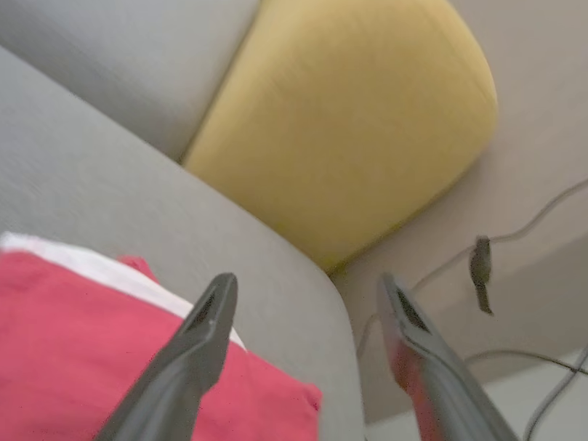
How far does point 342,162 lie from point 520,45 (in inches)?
12.76

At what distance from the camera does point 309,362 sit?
1.233ft

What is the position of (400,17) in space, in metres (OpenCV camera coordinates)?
(0.119, -0.225, 0.415)

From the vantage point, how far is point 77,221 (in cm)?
27.1

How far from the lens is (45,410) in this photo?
144 mm

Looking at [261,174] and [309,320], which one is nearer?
[309,320]

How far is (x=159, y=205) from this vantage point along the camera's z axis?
1.155ft

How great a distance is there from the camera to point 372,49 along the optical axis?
1.384ft

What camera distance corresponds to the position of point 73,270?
19.5 cm

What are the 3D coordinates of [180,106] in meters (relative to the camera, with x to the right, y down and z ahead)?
(-0.177, -0.177, 0.583)

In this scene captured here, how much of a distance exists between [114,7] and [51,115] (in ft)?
1.105

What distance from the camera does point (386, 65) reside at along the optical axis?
1.422 feet

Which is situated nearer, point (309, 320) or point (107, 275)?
point (107, 275)

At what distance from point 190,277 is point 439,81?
38.0 cm

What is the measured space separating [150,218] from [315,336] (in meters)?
0.226

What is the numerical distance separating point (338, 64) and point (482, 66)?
0.220 meters

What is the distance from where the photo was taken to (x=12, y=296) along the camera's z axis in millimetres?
168

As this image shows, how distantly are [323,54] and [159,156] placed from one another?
0.711ft

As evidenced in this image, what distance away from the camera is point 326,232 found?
0.605 m

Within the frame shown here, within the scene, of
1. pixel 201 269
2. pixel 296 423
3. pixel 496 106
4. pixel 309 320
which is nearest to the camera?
pixel 296 423

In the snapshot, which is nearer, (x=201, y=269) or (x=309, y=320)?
(x=201, y=269)

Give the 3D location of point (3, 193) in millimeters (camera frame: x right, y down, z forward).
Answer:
(-195, -18, 244)

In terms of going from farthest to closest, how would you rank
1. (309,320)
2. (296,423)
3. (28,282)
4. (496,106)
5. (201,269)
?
(496,106) > (309,320) > (201,269) > (296,423) > (28,282)
